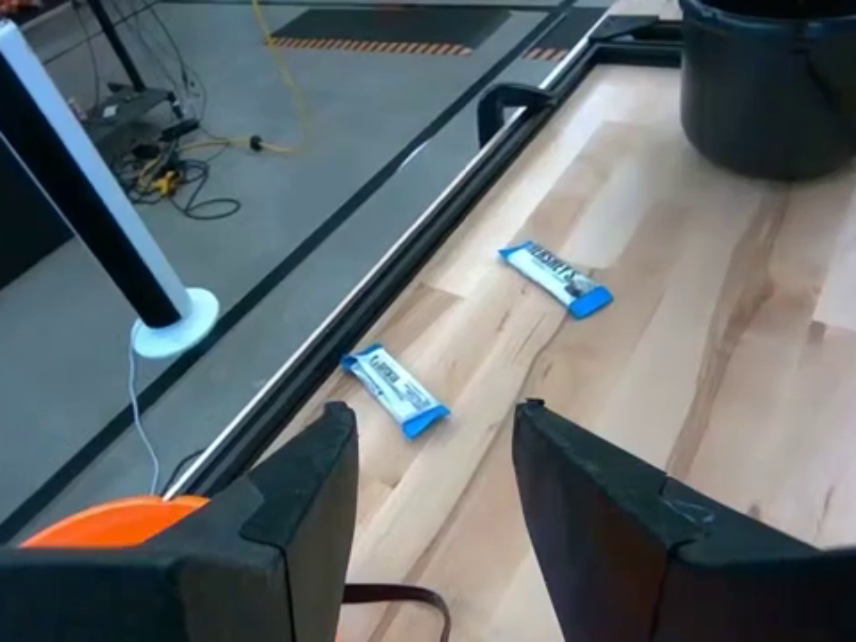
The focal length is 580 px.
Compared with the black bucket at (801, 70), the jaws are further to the left in the image.
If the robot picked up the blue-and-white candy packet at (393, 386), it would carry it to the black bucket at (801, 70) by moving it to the right in the frame.
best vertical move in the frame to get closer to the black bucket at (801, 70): up
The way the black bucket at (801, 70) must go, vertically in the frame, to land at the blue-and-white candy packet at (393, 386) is down.
